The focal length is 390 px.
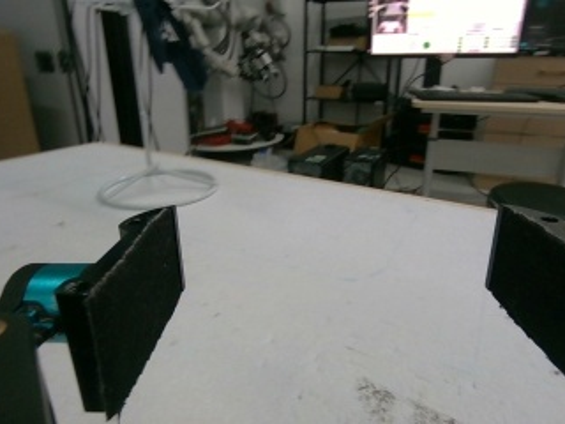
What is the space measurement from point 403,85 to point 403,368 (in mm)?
3367

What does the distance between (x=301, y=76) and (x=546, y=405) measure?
365.8cm

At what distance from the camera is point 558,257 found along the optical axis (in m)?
0.076

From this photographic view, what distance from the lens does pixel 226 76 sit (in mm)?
3274

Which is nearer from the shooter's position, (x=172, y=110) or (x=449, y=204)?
(x=449, y=204)

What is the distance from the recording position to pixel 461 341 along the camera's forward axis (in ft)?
0.720

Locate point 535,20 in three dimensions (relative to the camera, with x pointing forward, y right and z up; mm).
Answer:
(1520, 1036, 783)

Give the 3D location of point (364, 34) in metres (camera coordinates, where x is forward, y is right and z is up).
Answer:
(3.159, 0.686, 1.477)

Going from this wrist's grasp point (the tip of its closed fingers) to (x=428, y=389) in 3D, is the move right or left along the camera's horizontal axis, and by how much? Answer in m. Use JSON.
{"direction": "right", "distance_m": 0.060}

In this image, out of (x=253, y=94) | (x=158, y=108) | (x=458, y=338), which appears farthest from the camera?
(x=253, y=94)

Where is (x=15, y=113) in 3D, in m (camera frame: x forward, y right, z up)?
(1.869, -1.281, 0.471)

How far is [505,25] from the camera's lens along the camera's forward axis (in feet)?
5.009

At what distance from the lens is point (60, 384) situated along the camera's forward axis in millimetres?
194

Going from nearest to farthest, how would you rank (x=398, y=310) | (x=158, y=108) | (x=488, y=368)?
(x=488, y=368) < (x=398, y=310) < (x=158, y=108)

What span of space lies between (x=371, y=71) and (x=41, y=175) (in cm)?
324.8

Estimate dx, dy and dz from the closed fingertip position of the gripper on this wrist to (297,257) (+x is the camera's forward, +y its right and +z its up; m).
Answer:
(0.203, 0.000, -0.031)

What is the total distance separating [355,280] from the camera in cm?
28.1

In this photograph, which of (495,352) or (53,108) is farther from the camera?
(53,108)

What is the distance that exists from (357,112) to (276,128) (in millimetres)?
793

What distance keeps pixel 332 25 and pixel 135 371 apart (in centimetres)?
367.8

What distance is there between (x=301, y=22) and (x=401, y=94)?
1110 mm

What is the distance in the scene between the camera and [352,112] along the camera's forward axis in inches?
136.03

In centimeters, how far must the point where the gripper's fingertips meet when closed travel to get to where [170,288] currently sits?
4.5

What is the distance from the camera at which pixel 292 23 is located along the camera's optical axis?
3.436m

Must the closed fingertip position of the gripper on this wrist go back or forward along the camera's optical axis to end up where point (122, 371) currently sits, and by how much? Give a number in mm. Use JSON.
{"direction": "back", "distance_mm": 40}

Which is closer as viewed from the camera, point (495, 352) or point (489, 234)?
point (495, 352)

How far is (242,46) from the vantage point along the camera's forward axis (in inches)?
128.92
